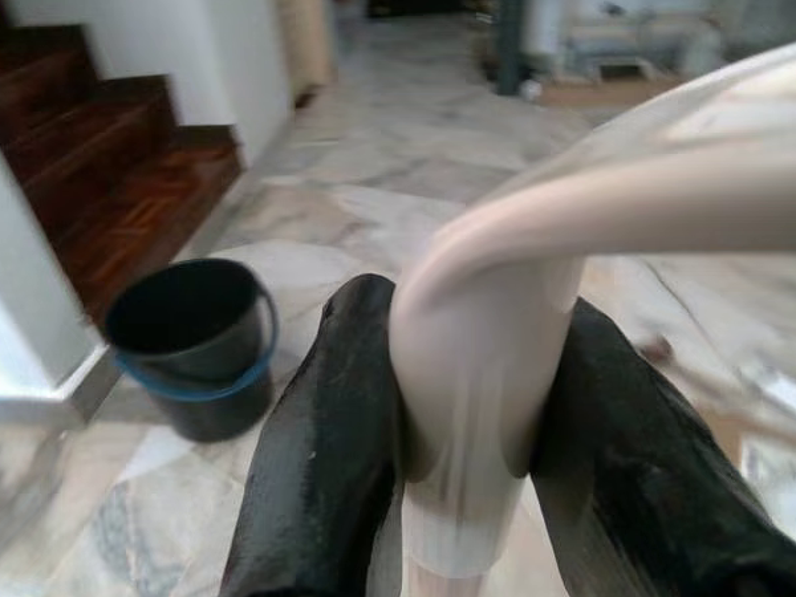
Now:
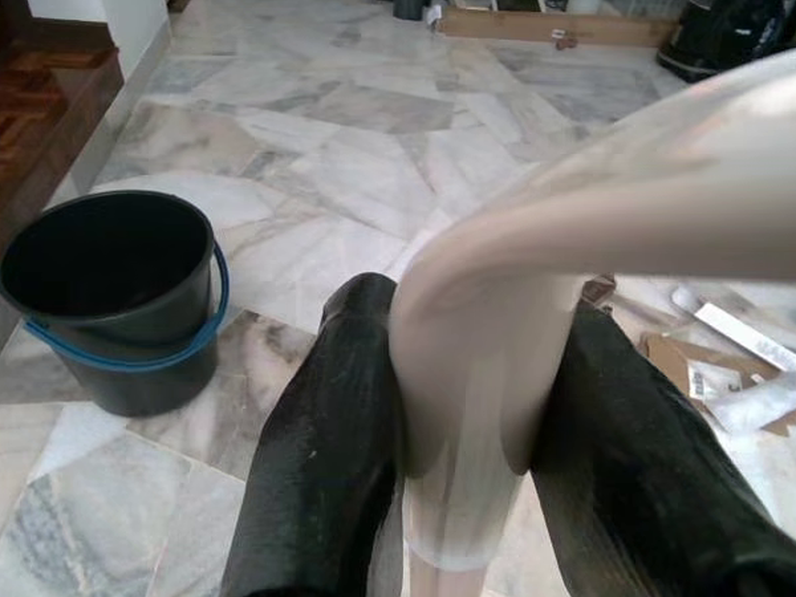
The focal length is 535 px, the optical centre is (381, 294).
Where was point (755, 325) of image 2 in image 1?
out of view
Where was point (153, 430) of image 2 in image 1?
[210, 454]
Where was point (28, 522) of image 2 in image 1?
[107, 515]
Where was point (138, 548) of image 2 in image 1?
[178, 548]
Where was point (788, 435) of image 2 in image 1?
out of view
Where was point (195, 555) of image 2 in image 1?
[220, 561]
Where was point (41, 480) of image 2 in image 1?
[123, 484]
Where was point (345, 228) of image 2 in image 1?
hidden
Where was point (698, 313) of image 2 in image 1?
[769, 389]
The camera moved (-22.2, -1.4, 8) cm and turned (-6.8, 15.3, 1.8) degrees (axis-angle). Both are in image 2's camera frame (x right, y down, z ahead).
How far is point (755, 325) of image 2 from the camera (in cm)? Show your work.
In image 1: out of view, so can't triangulate
Depth by eye ≈ 114.0 cm
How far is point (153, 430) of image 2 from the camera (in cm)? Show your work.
In image 1: (210, 454)
Lens distortion: small
Corrected for the turn = (210, 454) rotated by (6.8, -15.3, -1.8) degrees = (47, 411)
Parallax in x = 47 - 153 = -106 px
Pixels from centre = 47 - 381 = -334 px
Depth = (focal length * move right - pixels from centre * move ahead) / parallax = (535 * (-22.2) - (-334) * 8) / (-106) = (-11877 - (-2672)) / (-106) = -9205 / (-106) = 86.8 cm
